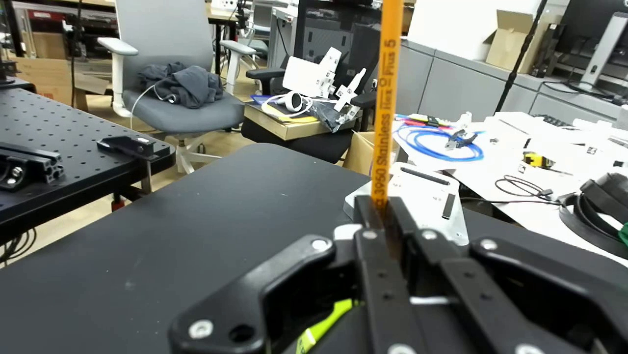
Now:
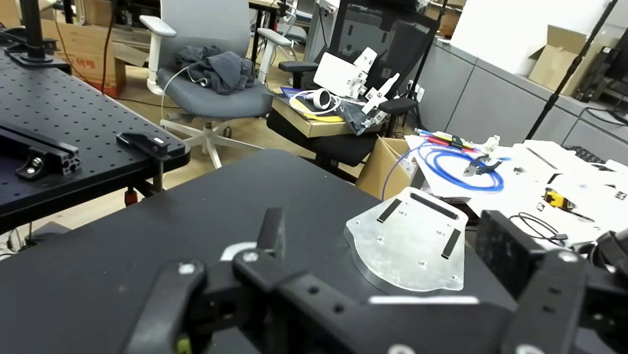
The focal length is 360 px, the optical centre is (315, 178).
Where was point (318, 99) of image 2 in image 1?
[290, 102]
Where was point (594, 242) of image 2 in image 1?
[578, 191]
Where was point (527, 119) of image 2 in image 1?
[490, 100]
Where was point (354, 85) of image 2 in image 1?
[323, 85]
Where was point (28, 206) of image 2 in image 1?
[14, 217]
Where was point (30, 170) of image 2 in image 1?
[11, 181]
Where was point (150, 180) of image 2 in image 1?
[137, 184]
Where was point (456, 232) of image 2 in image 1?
[451, 196]
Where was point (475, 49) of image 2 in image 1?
[430, 42]
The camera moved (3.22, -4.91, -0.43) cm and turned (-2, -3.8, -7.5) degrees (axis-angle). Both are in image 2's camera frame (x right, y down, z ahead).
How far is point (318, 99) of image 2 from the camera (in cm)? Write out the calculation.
Same point in image 1: (290, 102)
Lens distortion: small
Without the rotation = (290, 102) rotated by (2, 3.8, 7.5) degrees = (325, 88)
Parallax in y = 88 − 99 = -11 px
Pixels from centre = 88 − 178 = -90 px
Depth = (focal length × move down − pixels from centre × move ahead) / parallax = (360 × (-4.91) − (-90) × (-0.43)) / (-11) = (-1767.6 − 38.7) / (-11) = -1806.3 / (-11) = 164.2 cm
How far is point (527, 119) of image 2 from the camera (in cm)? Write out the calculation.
Same point in image 1: (490, 100)
Lens distortion: small
Without the rotation = (490, 100) rotated by (2, 3.8, 7.5) degrees = (532, 110)
Parallax in y = 110 − 119 = -9 px, too small to triangulate
Depth by eye ≈ 211.5 cm
